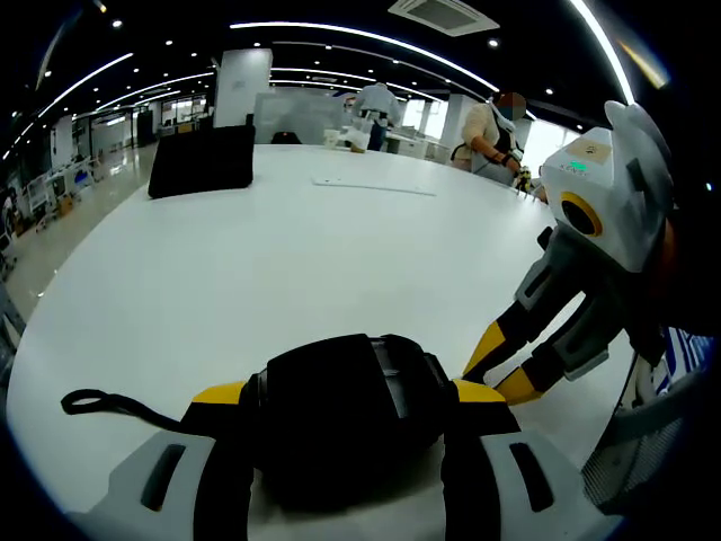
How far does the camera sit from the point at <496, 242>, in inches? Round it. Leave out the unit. 16
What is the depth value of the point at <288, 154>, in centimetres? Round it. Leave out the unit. 75
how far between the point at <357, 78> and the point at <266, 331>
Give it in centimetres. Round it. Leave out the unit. 664
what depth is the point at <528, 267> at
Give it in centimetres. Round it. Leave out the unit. 36
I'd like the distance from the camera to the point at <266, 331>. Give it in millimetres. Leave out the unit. 181
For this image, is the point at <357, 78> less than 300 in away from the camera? Yes.
